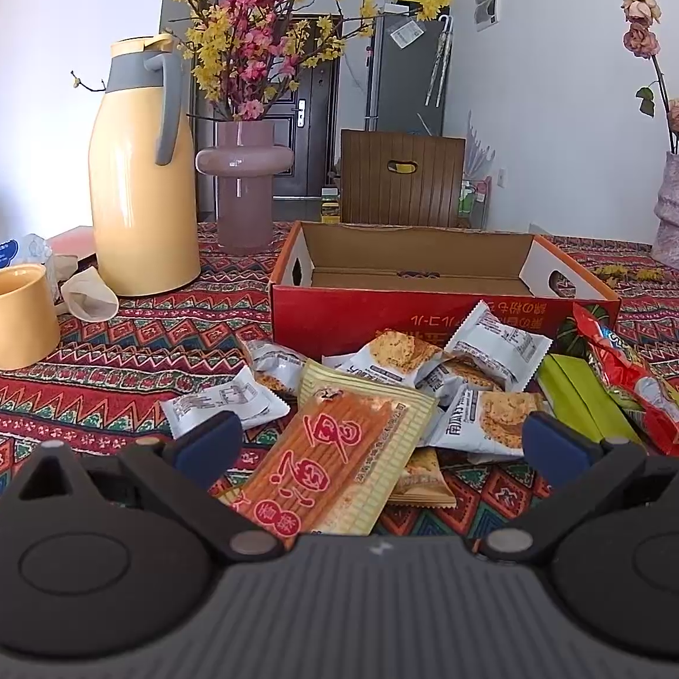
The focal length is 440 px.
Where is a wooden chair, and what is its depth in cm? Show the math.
Position in the image: (400, 177)
Opposite edges: (341, 176), (462, 180)
Size in pixels = √((462 − 341)² + (180 − 176)²) = 121 px
True size ≈ 38.1 cm
Distance from the camera = focal length × true size / size in pixels = 440 × 38.1 / 121 = 138.5 cm
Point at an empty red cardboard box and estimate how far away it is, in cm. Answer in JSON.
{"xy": [365, 321], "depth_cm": 36.2}
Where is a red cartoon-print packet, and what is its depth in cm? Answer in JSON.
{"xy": [632, 380], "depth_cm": 27.5}
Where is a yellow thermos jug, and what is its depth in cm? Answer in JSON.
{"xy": [145, 174], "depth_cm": 41.9}
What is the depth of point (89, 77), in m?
1.978
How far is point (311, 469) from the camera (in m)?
0.229
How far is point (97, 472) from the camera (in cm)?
7.5
